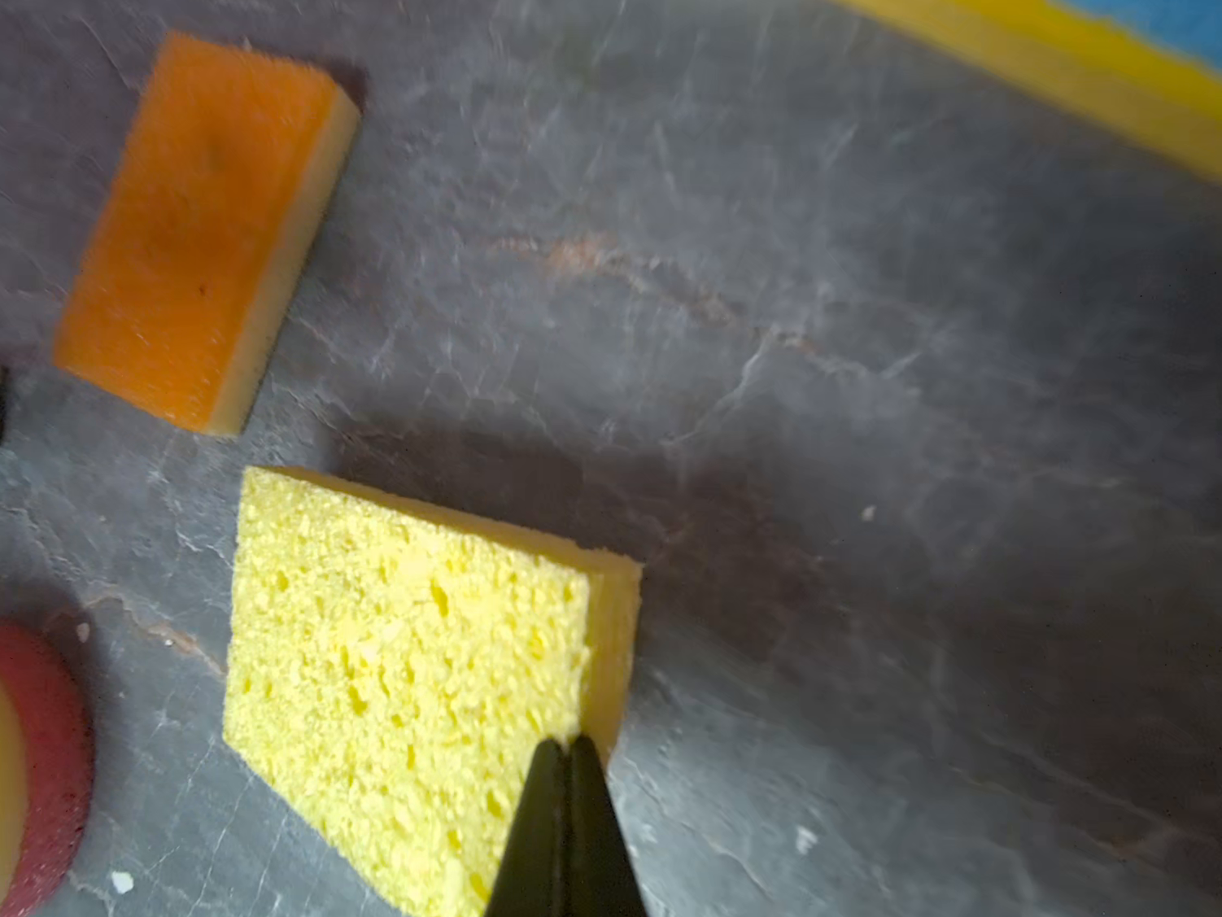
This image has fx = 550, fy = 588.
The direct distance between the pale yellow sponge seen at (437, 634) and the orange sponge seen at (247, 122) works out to 0.170 m.
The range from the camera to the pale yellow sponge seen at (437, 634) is 0.109 m.
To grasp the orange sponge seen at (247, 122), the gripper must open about 0.070 m.
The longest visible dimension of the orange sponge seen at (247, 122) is 0.114 m.
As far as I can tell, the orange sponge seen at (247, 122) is 0.178 m from the camera.
